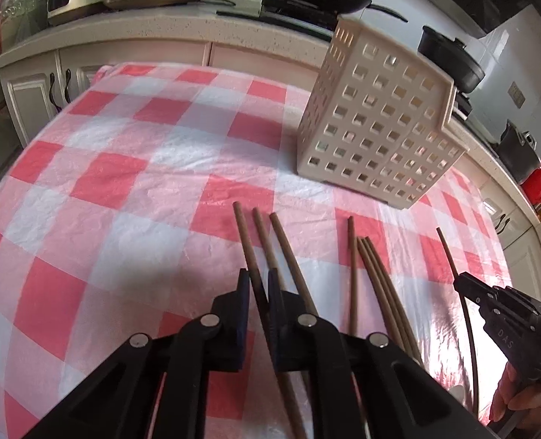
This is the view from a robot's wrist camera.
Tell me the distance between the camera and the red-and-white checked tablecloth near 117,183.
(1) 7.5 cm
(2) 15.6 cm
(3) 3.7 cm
2

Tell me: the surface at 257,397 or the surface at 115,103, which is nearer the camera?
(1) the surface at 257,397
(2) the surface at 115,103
1

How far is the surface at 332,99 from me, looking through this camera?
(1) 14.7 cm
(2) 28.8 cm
1

